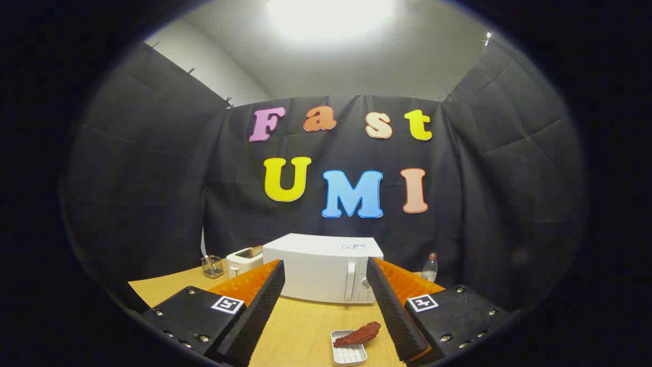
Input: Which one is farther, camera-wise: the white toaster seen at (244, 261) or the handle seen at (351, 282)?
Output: the white toaster
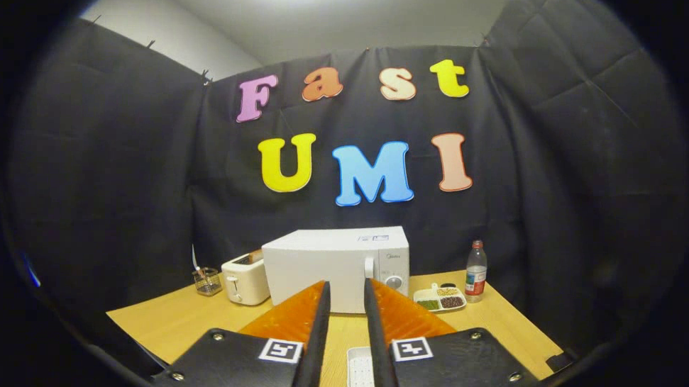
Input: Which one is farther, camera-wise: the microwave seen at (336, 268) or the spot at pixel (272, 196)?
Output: the spot at pixel (272, 196)
